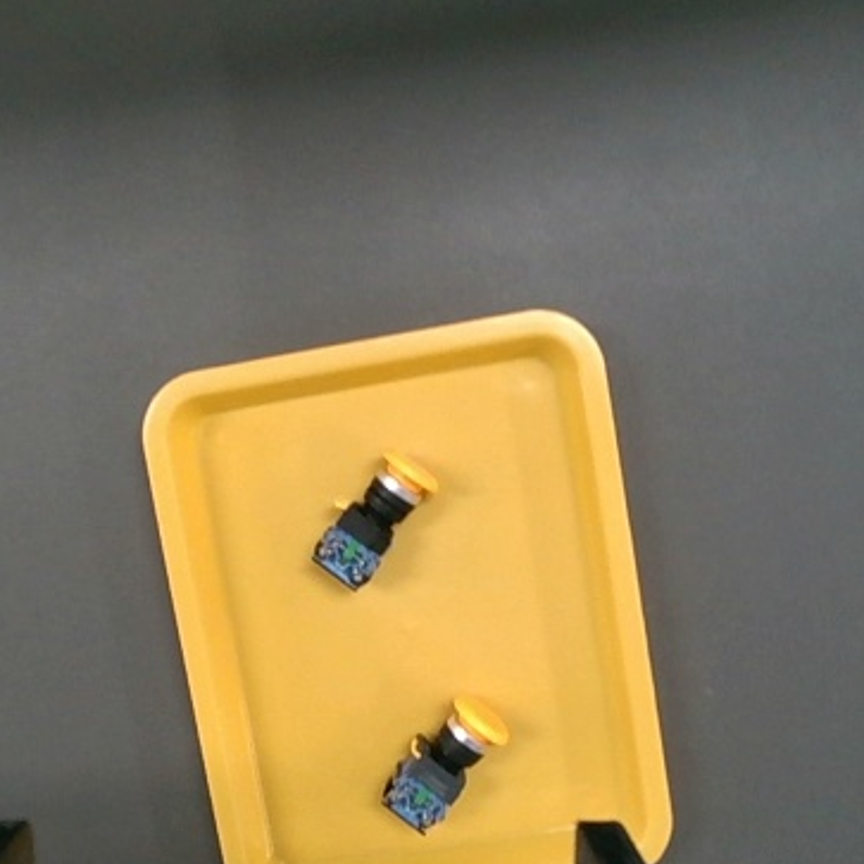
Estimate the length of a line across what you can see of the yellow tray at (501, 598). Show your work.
Actual span: about 26.3 cm
Edge pixels: (185, 660), (636, 585)
Span in the image = sqrt((636 - 185)^2 + (660 - 585)^2) = 457 px
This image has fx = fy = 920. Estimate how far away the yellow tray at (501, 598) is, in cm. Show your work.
Distance from the camera = focal length * actual span / span in the image = 920 * 26.3 / 457 = 52.9 cm
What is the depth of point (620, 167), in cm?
52.7
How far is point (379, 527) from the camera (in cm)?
52.4
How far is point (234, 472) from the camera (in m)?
0.56
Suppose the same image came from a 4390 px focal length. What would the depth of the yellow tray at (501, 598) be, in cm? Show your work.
Distance from the camera = focal length * actual span / span in the image = 4390 * 26.3 / 457 = 252.6 cm
